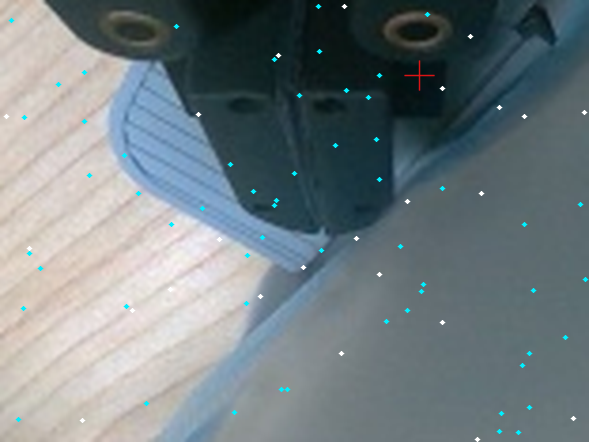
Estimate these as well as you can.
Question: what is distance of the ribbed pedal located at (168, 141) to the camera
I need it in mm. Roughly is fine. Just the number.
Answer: 108

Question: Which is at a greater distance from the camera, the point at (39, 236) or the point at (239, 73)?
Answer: point at (39, 236)

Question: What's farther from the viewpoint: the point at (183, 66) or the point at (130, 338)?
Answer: point at (130, 338)

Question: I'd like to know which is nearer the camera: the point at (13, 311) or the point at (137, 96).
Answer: point at (137, 96)

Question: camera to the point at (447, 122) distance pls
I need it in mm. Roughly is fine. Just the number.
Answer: 97

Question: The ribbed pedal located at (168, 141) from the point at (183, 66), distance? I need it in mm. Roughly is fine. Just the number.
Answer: 28

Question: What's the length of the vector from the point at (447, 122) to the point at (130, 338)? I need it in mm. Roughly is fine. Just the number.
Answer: 87

